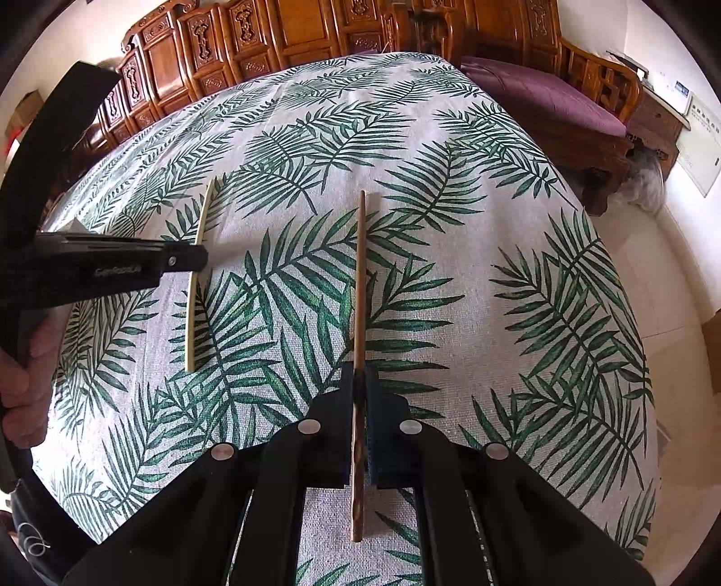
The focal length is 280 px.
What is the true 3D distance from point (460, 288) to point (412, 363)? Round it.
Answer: 5 cm
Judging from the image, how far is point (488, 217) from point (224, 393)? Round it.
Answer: Just about 20 cm.
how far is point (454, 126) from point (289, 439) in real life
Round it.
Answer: 29 cm
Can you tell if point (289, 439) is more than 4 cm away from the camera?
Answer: yes
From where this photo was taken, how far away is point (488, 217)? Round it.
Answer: That's 17 cm.
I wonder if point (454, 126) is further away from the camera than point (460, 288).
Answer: yes
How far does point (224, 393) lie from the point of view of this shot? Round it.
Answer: Point (224, 393) sits about 13 cm away.
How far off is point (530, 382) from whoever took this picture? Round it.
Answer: About 12 cm.
